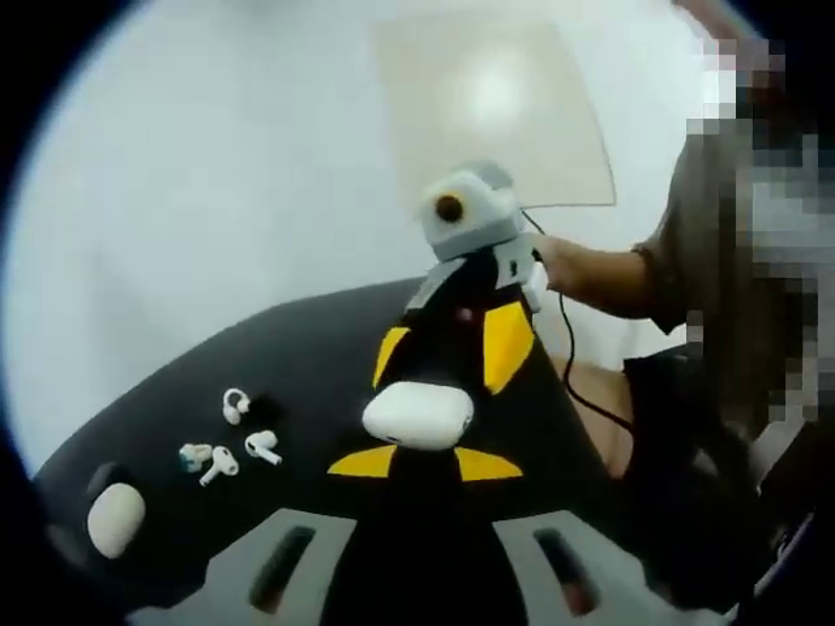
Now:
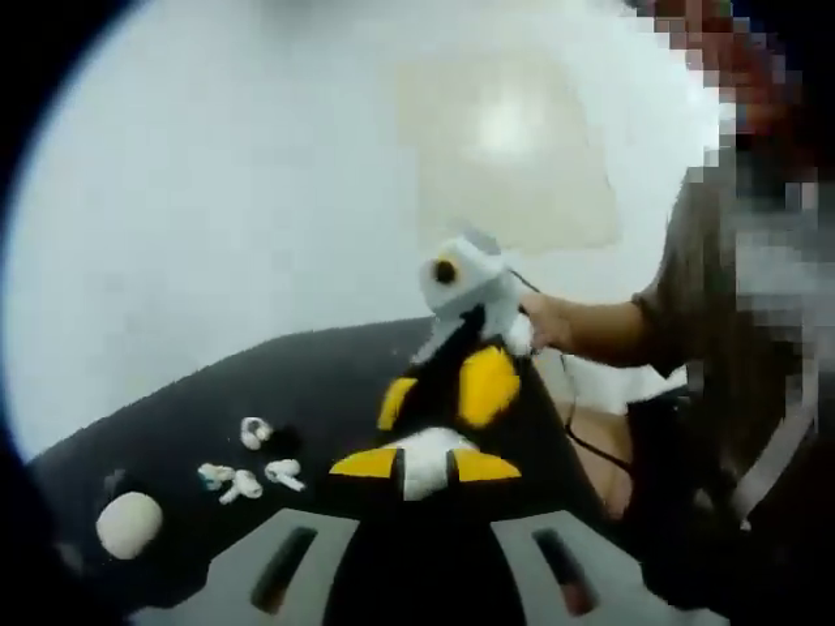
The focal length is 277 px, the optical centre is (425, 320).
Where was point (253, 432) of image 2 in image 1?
[234, 405]
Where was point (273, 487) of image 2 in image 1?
[252, 462]
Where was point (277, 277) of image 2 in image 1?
[264, 247]
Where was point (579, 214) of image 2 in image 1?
[573, 174]
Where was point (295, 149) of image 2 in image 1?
[277, 118]
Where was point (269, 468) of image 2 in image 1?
[248, 442]
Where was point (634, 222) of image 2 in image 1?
[630, 184]
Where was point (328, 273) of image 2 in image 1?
[315, 239]
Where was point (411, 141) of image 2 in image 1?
[397, 102]
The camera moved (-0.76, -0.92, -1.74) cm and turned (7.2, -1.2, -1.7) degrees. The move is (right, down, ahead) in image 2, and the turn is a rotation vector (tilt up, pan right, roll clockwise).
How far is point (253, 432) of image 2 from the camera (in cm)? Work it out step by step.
In image 1: (234, 405)
Lens distortion: too large to triangulate
Estimated depth ~ 19.1 cm
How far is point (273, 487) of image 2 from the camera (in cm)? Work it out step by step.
In image 1: (252, 462)
Lens distortion: too large to triangulate
Estimated depth ~ 13.9 cm
